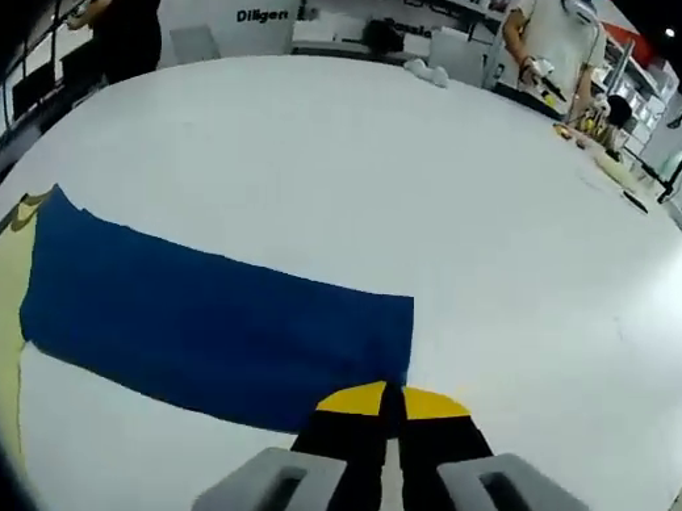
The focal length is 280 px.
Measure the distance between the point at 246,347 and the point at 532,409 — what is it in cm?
17.1

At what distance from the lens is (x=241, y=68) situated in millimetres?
562

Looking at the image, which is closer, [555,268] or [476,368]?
[476,368]

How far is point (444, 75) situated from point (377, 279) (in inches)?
28.08

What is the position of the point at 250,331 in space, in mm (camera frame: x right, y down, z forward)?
(-51, 41, 143)

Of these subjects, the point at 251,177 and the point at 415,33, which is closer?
the point at 251,177

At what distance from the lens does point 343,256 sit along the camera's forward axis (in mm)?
188

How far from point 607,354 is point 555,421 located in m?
0.099

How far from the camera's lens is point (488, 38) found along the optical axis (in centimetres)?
173.2

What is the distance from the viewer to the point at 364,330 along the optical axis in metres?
0.147

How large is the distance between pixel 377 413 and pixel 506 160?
0.404 m

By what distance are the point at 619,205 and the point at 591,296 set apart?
0.428 meters

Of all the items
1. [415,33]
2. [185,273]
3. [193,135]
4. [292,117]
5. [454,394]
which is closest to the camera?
[454,394]

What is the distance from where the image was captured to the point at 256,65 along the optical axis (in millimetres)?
599

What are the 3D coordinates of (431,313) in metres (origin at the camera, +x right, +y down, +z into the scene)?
(0.056, 0.036, 0.164)

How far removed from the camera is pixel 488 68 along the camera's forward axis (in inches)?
60.41

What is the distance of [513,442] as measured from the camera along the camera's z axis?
0.351ft

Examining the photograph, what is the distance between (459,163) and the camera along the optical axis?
30.6cm

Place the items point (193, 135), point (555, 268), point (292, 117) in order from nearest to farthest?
point (555, 268)
point (193, 135)
point (292, 117)

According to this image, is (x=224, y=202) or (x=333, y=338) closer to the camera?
(x=333, y=338)

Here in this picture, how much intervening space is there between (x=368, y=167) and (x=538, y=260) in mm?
189

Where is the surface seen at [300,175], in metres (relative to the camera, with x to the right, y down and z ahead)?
(-0.039, -0.073, 0.247)

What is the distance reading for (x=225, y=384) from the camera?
121mm
